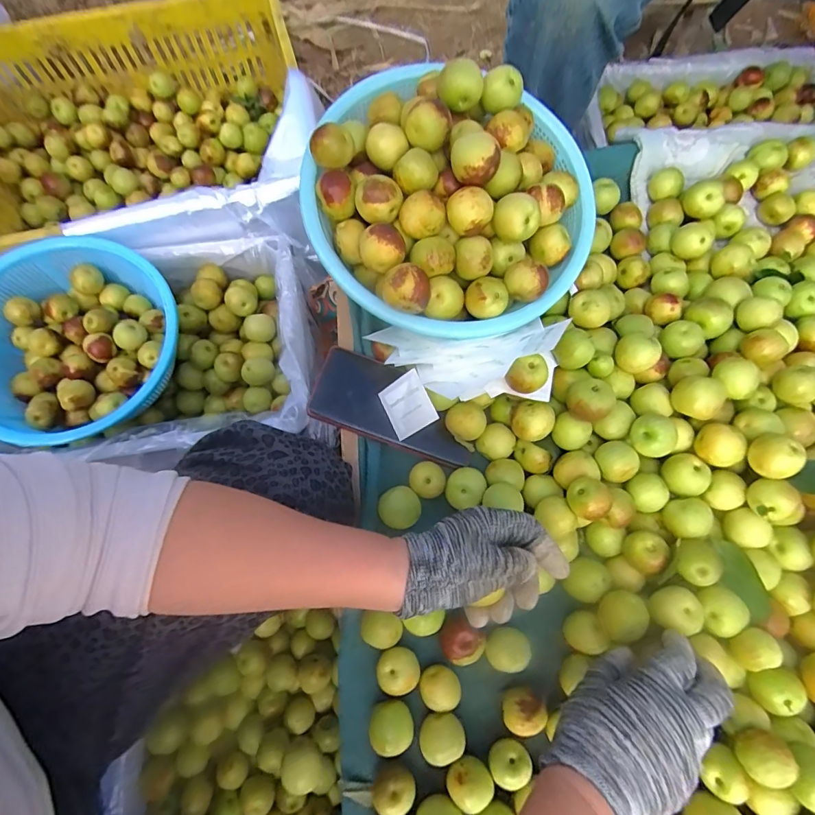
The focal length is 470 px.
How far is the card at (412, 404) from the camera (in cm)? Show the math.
Endpoints: (395, 380), (420, 430)
True span ~ 5.2 cm
Apparent span = sqrt((420 - 395)**2 + (430 - 380)**2) = 56 px
Distance from the camera = focal length * true span / apparent span = 470 * 5.2 / 56 = 43.6 cm
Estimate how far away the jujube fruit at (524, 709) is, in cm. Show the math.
Endpoints: (524, 687), (524, 738)
True span ~ 4.3 cm
Apparent span = 738 - 687 = 51 px
Distance from the camera = focal length * true span / apparent span = 470 * 4.3 / 51 = 39.6 cm
